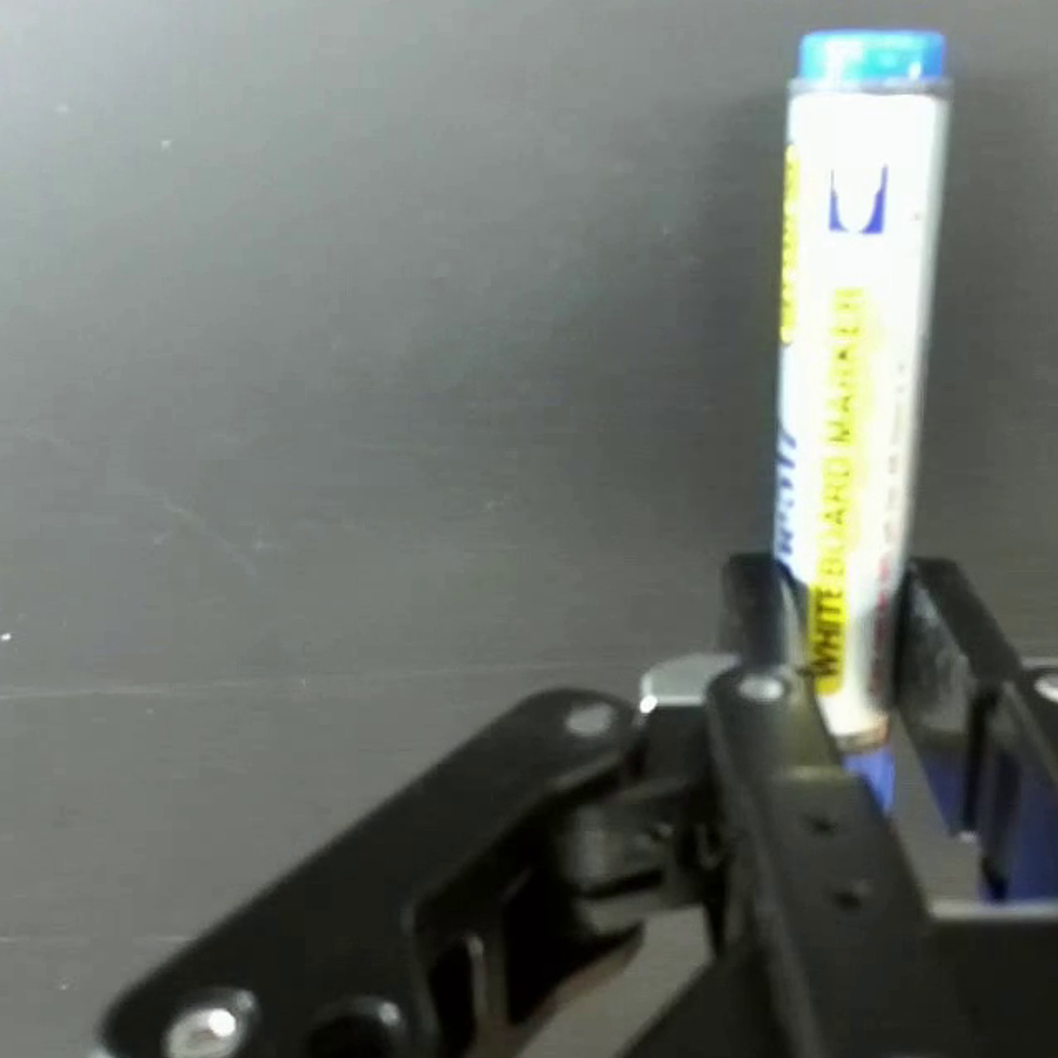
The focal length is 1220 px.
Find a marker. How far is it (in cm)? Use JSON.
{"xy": [869, 87], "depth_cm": 13.9}
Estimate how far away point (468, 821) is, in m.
0.10
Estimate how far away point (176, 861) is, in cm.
23.1
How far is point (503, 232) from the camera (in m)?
0.18
